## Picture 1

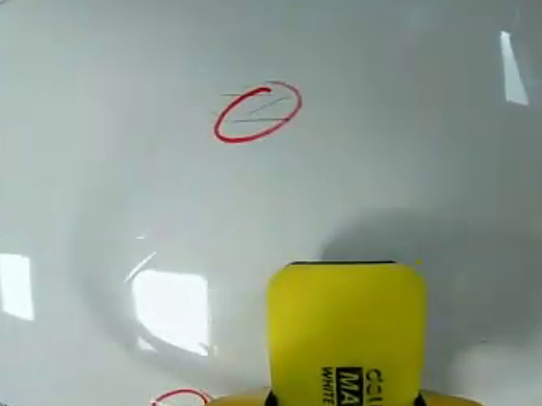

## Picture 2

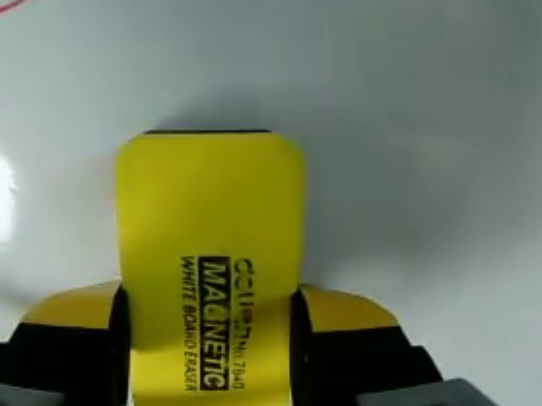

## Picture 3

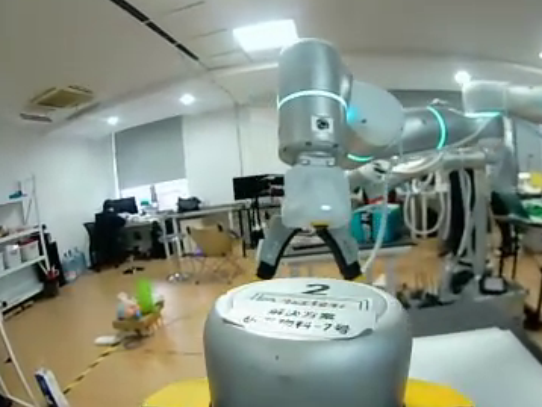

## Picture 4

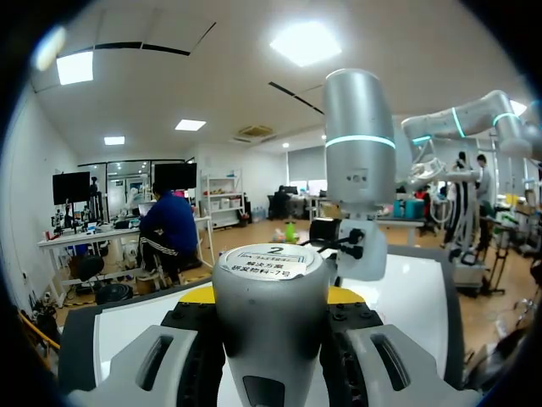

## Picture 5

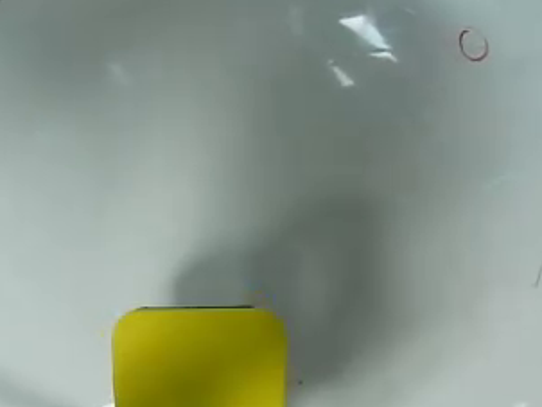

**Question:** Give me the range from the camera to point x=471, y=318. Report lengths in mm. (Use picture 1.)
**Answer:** 130

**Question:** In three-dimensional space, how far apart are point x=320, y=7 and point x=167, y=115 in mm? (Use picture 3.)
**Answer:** 3500

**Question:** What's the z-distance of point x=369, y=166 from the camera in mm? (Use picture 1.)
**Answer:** 144

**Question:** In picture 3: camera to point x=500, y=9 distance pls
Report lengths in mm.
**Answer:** 2025

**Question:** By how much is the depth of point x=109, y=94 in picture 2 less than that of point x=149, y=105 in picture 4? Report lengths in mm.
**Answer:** 1982

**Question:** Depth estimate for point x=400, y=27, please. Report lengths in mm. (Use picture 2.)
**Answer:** 137

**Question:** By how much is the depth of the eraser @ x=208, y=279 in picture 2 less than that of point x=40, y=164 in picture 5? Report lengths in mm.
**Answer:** 60

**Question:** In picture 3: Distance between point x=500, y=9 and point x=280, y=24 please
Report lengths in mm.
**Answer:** 2124

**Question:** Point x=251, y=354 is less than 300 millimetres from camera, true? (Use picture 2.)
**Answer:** yes

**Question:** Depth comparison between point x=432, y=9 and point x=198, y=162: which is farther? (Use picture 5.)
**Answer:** point x=432, y=9

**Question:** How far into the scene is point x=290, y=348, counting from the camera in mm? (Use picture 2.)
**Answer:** 109

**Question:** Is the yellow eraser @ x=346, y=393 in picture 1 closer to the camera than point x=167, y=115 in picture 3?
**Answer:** yes

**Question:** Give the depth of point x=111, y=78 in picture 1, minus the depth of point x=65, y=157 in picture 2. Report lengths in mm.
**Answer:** 50

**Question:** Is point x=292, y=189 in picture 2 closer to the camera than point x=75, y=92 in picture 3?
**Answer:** yes

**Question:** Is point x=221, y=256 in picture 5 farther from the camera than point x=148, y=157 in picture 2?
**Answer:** yes

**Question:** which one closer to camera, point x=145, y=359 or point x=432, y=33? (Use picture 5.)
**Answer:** point x=145, y=359

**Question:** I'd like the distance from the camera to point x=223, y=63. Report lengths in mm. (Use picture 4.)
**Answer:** 1606

